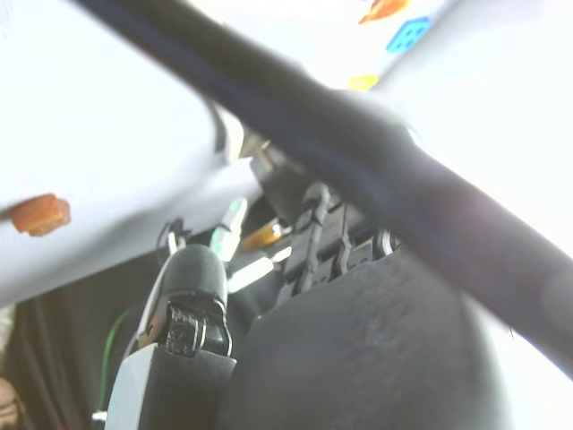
I'm trying to figure out how much farther back the spot at pixel x=124, y=227 is than the spot at pixel x=558, y=87. Any idea?
Answer:
13.8cm
how far away is the spot at pixel x=538, y=180 from the camera in this shot
Answer:
42.7cm
whats closer to the camera the spot at pixel x=431, y=86 or the spot at pixel x=177, y=212
Answer:
The spot at pixel x=431, y=86
which one is more distant the spot at pixel x=494, y=100 or the spot at pixel x=165, y=120
Answer:
The spot at pixel x=494, y=100
If you stretched a string from the spot at pixel x=558, y=87 straight to the spot at pixel x=494, y=100, how long would it be?
Answer:
6.9cm
Estimate the true distance between the spot at pixel x=538, y=180 and the spot at pixel x=431, y=86.
Answer:
21.1cm
